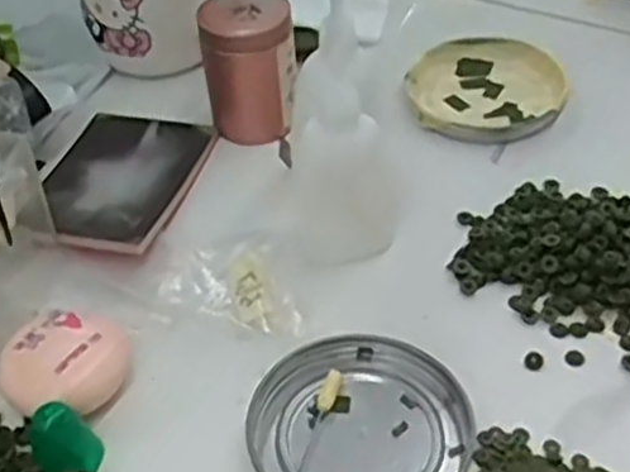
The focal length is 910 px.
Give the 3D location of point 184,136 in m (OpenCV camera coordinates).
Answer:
(-0.066, -0.050, 0.454)

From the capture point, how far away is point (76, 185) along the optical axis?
43.0 cm

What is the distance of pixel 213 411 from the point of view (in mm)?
339

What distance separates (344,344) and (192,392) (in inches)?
2.44

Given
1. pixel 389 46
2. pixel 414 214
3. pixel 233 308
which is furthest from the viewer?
pixel 389 46

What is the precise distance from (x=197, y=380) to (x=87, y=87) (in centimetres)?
21.3

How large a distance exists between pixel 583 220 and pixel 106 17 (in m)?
0.26

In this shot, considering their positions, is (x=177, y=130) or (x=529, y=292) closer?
(x=529, y=292)

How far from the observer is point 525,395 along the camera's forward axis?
0.34 metres

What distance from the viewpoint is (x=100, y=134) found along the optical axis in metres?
0.47

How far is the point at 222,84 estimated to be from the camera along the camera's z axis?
1.451 ft

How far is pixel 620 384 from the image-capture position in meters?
0.34

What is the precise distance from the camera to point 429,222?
1.328 ft

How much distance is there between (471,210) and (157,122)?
0.17 meters

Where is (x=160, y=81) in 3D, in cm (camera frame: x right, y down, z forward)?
(-8.4, -8.4, 49.1)

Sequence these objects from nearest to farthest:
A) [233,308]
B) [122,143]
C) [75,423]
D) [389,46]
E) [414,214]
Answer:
[75,423] → [233,308] → [414,214] → [122,143] → [389,46]

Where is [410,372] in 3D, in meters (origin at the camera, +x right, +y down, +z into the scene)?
(0.036, 0.052, 0.346)

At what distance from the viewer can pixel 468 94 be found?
1.568 ft

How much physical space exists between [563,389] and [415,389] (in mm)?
55

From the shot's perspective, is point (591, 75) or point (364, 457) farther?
point (591, 75)

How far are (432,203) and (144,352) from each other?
0.15 meters

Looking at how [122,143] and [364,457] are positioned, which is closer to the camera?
[364,457]

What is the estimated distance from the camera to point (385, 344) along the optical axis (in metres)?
0.35
